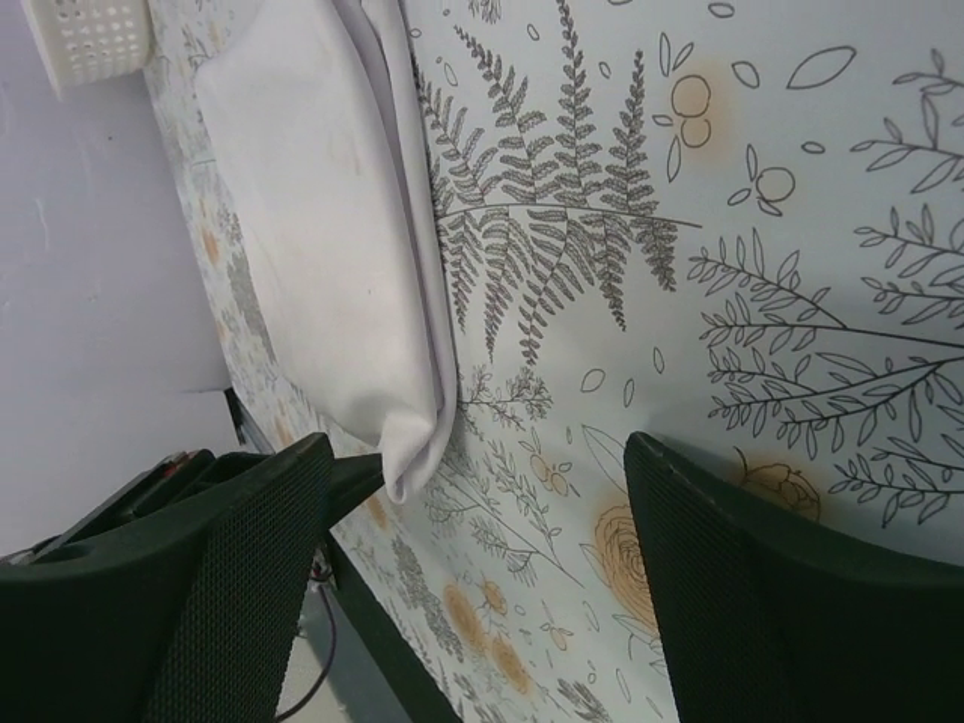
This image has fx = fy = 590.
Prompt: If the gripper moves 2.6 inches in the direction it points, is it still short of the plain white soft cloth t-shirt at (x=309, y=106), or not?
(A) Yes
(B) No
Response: A

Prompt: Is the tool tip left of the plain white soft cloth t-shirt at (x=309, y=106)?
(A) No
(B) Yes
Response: A

